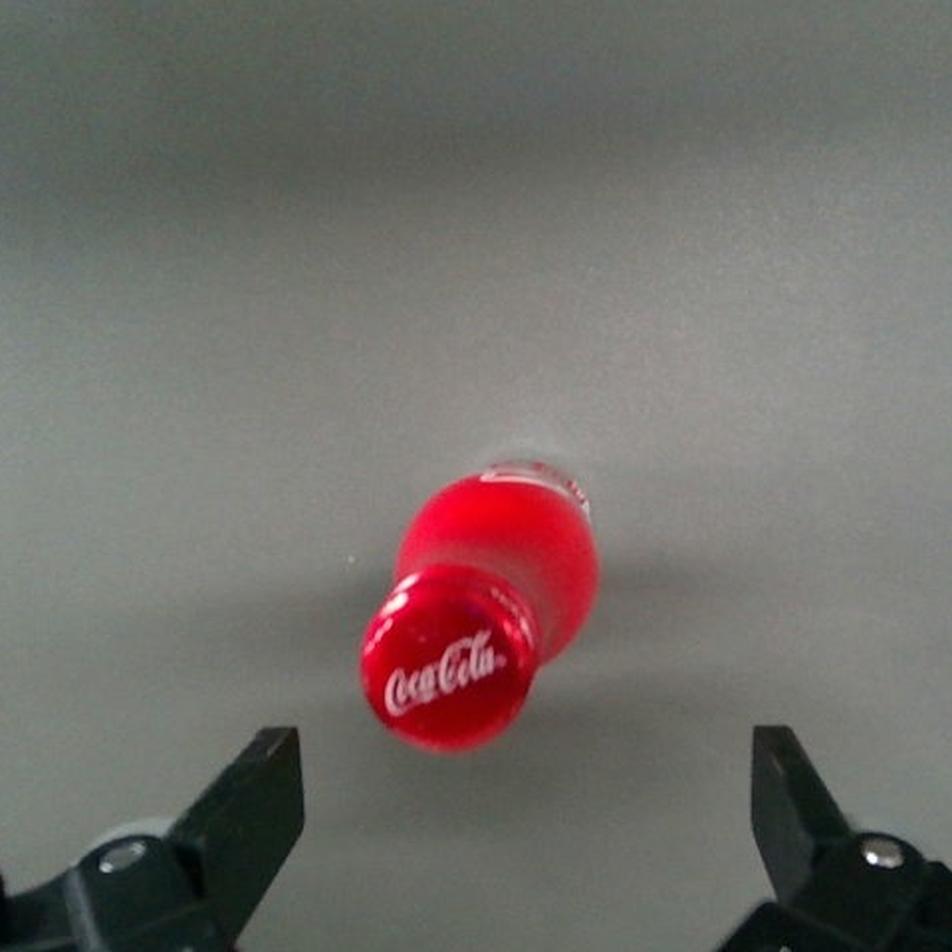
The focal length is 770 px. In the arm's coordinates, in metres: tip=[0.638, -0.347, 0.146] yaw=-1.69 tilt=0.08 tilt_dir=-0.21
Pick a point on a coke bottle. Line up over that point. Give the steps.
Coke bottle: pixel (486, 625)
Where the gripper would land: (518, 739)
Gap right in the picture ≈ -0.006 m
Gap up in the picture ≈ 0.023 m
Picture right, in the arm's axes = (cos(yaw), sin(yaw)) = (cos(-1.69), sin(-1.69)) = (-0.119, -0.993)
Picture up, in the arm's axes = (-sin(yaw), cos(yaw)) = (0.993, -0.119)
Move = gap right · picture right + gap up · picture up = -0.006 · (-0.119, -0.993) + 0.023 · (0.993, -0.119) = (0.024, 0.003) m
New position = tip + move = (0.638, -0.347) + (0.024, 0.003) = (0.662, -0.344) m
Distance to move = √(0.024² + 0.003²) = 0.024 m
Lined up to begin with (within 0.02 m)? 0.024 ≥ 0.02, so no
